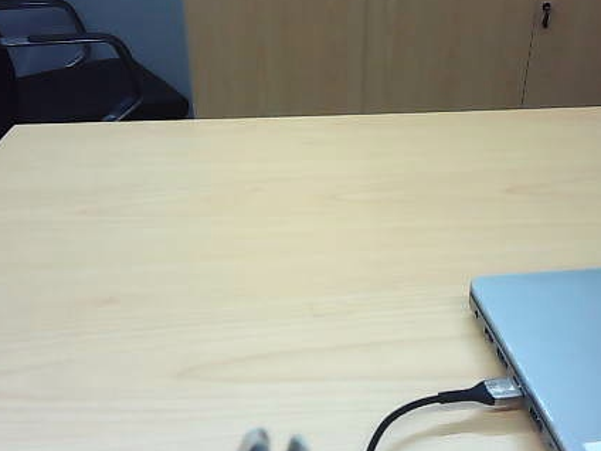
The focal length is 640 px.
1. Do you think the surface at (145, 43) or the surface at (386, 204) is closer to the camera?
surface at (386, 204)
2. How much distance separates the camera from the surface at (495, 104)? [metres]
2.0
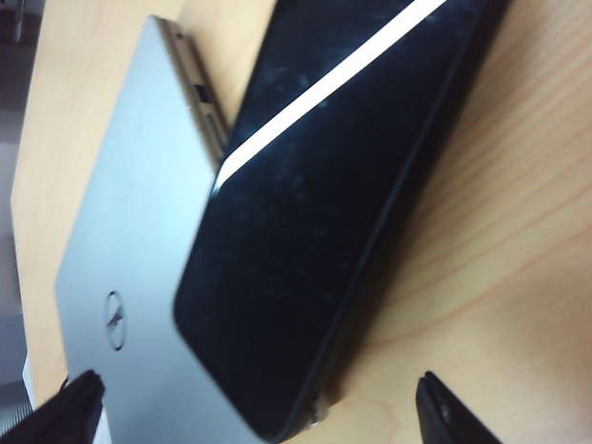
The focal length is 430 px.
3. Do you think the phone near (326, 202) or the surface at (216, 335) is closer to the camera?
phone near (326, 202)
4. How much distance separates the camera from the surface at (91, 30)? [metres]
0.4
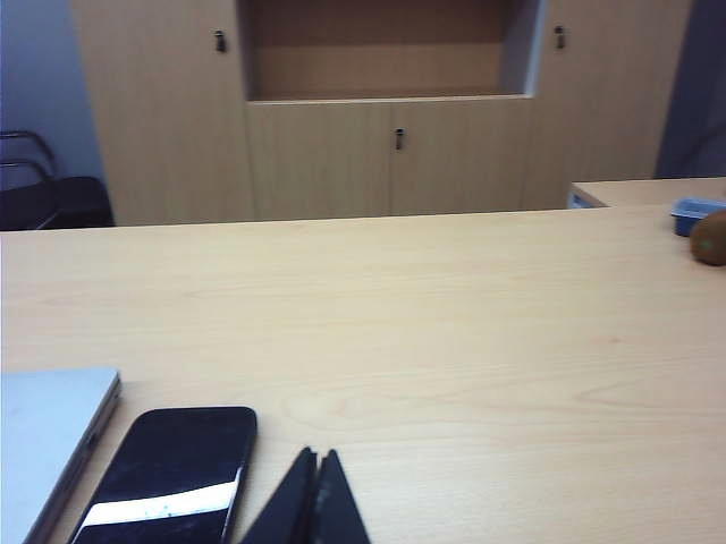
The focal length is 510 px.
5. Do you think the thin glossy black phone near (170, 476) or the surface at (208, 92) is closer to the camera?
thin glossy black phone near (170, 476)
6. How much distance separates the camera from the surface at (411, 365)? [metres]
0.4
